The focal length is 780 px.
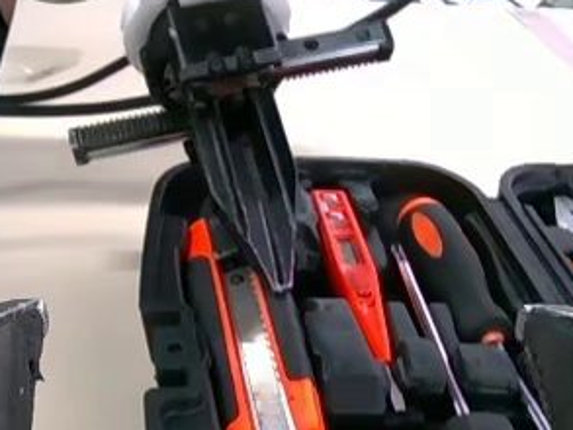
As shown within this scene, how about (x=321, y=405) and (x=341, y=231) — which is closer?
(x=321, y=405)

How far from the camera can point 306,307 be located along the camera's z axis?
265mm

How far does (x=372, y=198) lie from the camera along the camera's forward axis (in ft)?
1.092

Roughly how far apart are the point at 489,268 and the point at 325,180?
81 millimetres

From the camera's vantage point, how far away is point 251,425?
21.1cm

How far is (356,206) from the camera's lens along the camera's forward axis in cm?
32.8

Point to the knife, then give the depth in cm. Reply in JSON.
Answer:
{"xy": [255, 366], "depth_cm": 23.1}

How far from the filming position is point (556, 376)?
3.80 inches

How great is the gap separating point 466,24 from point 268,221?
431 millimetres

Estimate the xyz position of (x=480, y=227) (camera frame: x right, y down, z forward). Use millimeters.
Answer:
(79, 6, 325)

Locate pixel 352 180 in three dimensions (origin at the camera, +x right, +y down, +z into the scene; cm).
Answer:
(2.9, -1.5, 34.4)

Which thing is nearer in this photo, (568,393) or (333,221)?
(568,393)

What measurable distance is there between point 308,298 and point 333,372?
0.148 ft

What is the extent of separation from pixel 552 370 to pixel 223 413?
0.136 m

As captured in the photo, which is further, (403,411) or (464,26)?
(464,26)

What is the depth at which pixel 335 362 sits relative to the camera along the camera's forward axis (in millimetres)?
244

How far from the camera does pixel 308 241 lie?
293 mm

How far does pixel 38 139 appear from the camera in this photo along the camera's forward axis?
0.389 m
